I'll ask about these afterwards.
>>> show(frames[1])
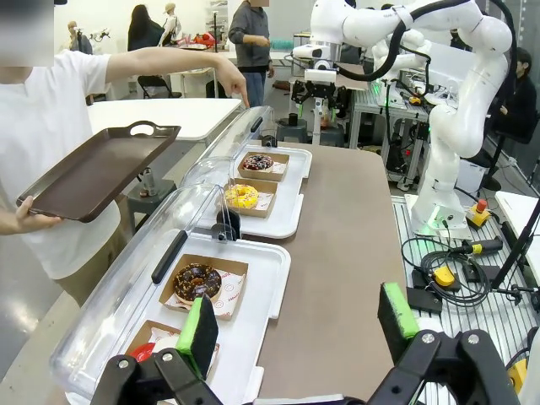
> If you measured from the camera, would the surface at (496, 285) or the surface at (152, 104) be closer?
the surface at (496, 285)
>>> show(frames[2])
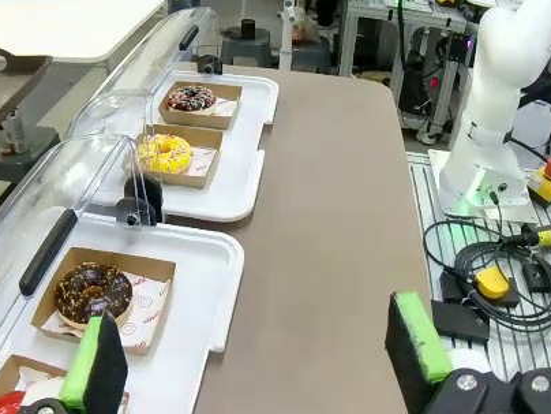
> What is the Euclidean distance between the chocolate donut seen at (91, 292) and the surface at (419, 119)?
247.5cm
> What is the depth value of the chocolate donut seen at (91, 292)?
54.1cm
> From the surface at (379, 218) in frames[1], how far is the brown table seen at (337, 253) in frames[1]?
18.7cm
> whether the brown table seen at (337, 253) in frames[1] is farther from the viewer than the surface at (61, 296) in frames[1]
no
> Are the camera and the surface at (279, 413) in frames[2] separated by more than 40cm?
yes
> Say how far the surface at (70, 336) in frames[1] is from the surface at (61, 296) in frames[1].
167.5cm
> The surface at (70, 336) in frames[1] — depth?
30.4cm
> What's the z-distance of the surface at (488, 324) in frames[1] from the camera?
63.1cm
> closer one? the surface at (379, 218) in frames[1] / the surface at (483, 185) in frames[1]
the surface at (379, 218) in frames[1]
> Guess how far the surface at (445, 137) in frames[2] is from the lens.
271.3cm
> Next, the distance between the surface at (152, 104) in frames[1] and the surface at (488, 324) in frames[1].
194.2cm
